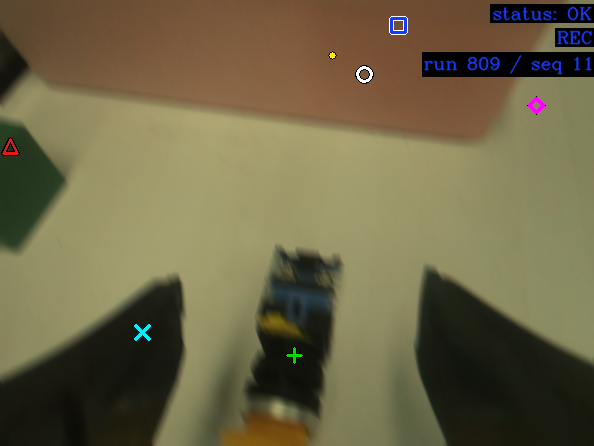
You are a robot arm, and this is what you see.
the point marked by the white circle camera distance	23.7 centimetres
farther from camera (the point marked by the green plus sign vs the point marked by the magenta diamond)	the point marked by the magenta diamond
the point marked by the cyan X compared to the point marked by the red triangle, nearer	the point marked by the cyan X
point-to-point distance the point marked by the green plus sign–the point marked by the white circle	14.4 centimetres
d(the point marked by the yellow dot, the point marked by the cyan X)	18.0 centimetres
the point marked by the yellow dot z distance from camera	23.1 centimetres
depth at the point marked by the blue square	20.7 centimetres
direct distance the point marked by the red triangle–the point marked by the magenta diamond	29.3 centimetres
